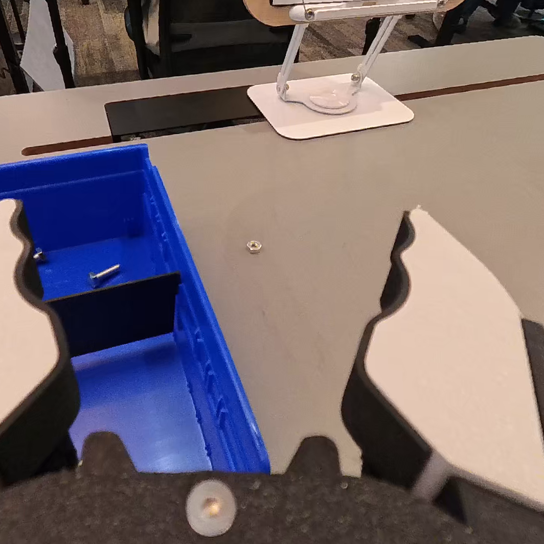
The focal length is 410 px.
### Please report the distance between the lens and the surface at (149,9).
About 1180 mm.

### camera to the surface at (242,245) distance pls
About 430 mm.

### Distance of the surface at (243,395) from the lens?
About 223 mm.

